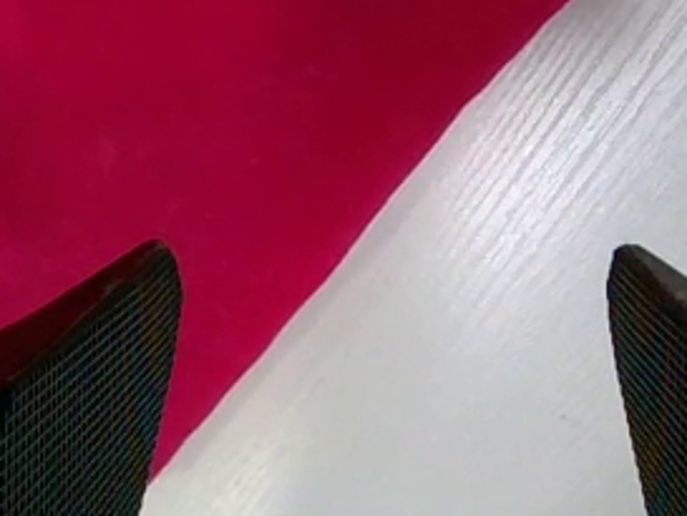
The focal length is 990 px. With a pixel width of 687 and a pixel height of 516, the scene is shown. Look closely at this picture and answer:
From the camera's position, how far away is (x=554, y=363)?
0.819ft

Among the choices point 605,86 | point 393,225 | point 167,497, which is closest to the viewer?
point 605,86

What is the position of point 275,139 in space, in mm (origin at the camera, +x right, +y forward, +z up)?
(-14, 204, 25)

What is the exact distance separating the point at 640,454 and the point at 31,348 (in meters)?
0.079

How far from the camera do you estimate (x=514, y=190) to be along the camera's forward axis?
0.226 meters

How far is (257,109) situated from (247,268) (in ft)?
0.133

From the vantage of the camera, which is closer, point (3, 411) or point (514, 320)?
point (3, 411)

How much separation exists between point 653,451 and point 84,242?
0.136 m

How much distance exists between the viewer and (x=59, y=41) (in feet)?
0.653

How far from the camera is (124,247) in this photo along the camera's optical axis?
0.220 metres

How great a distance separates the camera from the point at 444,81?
0.191m

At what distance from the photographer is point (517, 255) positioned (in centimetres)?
23.5

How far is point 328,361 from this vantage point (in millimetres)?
260

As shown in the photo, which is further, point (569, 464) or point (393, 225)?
point (569, 464)

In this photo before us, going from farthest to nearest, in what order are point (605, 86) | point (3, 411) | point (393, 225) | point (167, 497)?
1. point (167, 497)
2. point (393, 225)
3. point (605, 86)
4. point (3, 411)

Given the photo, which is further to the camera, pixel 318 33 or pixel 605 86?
pixel 605 86

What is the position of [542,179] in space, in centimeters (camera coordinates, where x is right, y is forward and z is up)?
(4.6, 22.4, 1.8)

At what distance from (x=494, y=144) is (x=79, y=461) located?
13.6cm

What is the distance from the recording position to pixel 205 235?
0.719 ft

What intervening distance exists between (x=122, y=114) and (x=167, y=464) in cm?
10.3

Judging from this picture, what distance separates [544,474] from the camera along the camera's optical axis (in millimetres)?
269

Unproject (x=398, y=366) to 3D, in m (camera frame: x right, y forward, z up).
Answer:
(0.014, 0.258, -0.027)

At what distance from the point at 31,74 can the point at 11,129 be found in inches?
0.52
